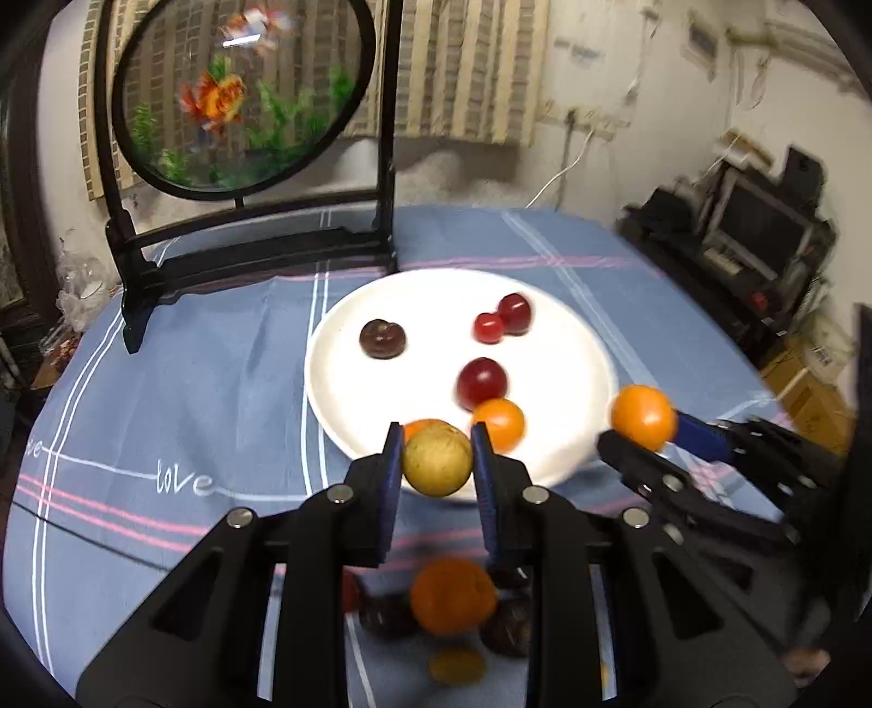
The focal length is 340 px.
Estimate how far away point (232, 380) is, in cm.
25.6
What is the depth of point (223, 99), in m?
0.217
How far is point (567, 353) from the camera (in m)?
0.304
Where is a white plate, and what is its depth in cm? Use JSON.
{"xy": [558, 367], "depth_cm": 29.8}
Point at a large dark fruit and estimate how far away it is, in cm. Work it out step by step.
Location: (516, 313)
Endpoints: (507, 295), (525, 332)
Span in pixels = √((525 − 507)² + (332 − 295)²) = 41 px
Physical span ≈ 4.0 cm
Depth = focal length × physical span / span in pixels = 340 × 4.0 / 41 = 33.2 cm
